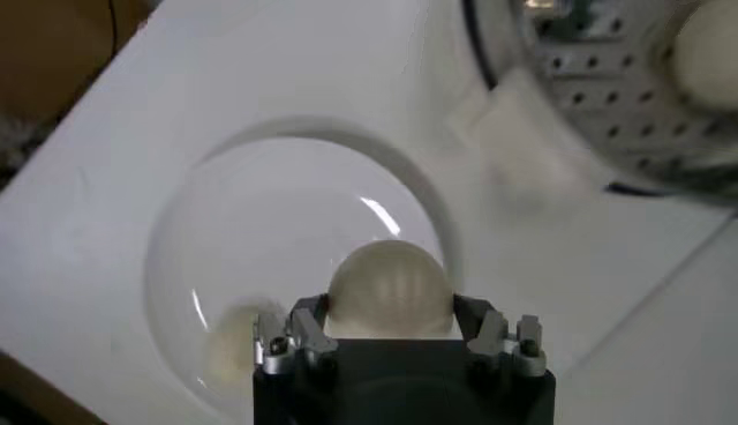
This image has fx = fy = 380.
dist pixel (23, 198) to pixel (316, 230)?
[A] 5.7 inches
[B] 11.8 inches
B
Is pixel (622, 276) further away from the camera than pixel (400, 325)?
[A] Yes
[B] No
A
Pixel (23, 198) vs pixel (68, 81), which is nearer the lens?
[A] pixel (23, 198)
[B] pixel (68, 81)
A
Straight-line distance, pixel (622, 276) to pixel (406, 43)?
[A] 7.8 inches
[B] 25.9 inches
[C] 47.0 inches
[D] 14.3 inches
D
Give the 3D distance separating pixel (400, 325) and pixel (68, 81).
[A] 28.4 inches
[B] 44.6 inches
B
